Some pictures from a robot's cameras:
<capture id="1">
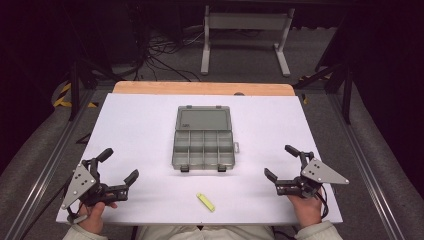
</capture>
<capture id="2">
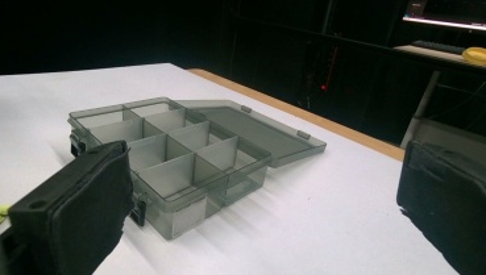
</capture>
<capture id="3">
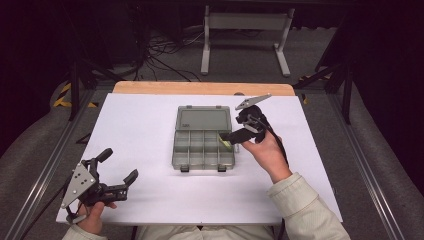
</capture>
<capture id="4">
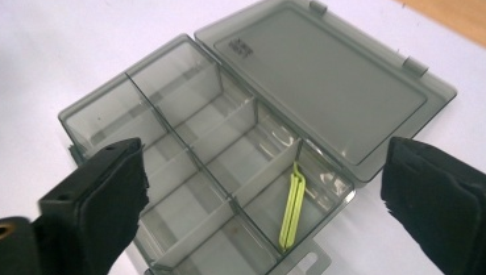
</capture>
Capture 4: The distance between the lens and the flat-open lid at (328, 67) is 26.9 centimeters.
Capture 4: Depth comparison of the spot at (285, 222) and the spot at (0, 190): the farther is the spot at (0, 190).
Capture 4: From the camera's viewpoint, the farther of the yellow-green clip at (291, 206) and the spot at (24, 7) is the spot at (24, 7).
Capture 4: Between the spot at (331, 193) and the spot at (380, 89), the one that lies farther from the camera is the spot at (380, 89).
